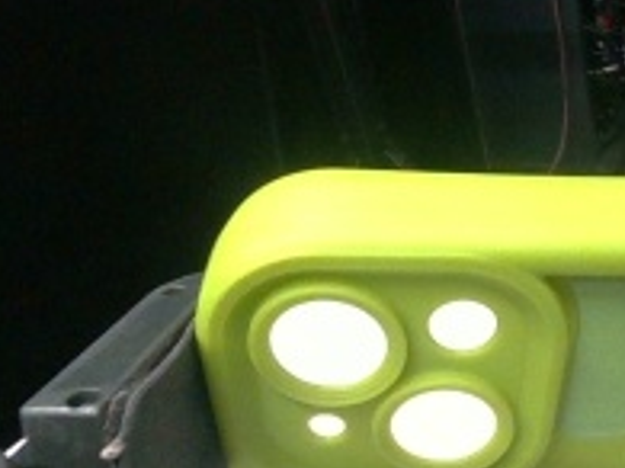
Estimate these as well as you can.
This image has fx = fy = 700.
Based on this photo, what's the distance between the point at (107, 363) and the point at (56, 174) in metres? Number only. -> 1.17
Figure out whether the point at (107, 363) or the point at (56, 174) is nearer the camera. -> point at (107, 363)
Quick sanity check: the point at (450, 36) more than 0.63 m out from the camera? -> yes
